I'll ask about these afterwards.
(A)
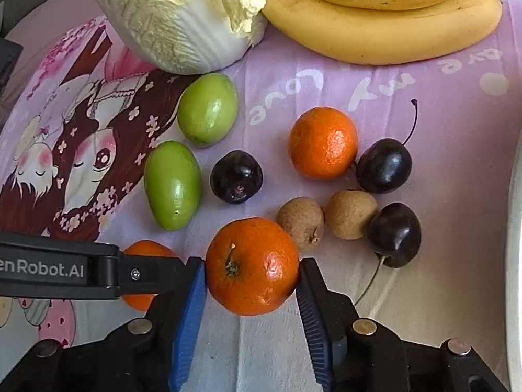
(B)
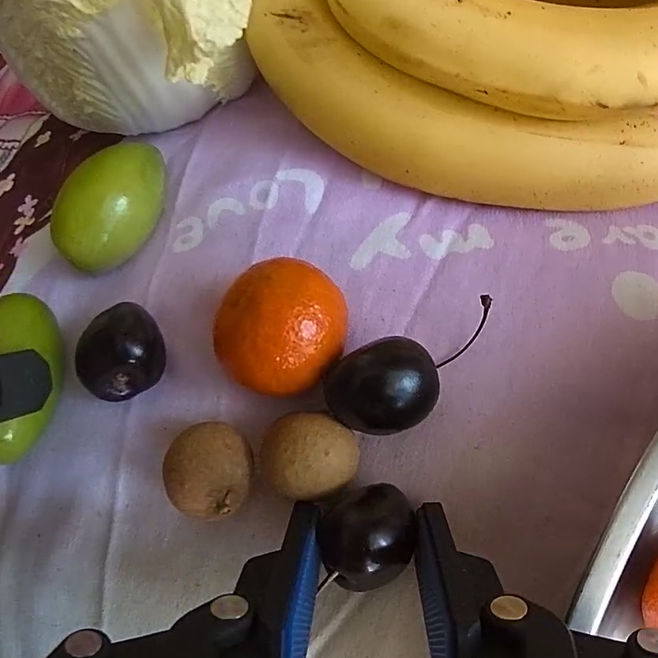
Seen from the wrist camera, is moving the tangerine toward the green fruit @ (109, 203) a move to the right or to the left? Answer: left
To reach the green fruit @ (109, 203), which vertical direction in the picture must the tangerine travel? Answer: up
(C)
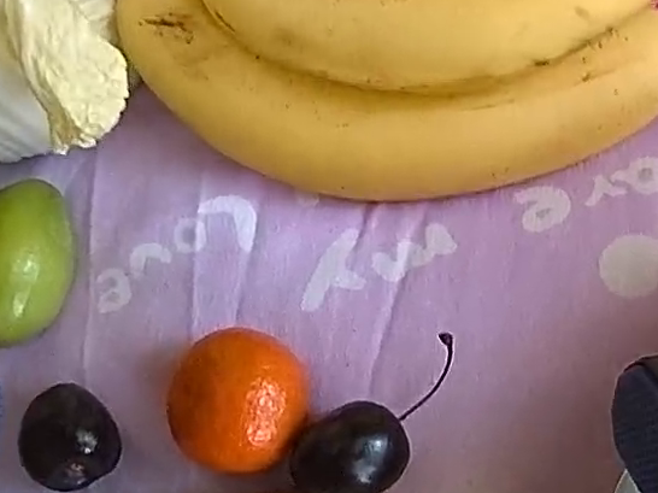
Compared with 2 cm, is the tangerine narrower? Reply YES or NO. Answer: NO
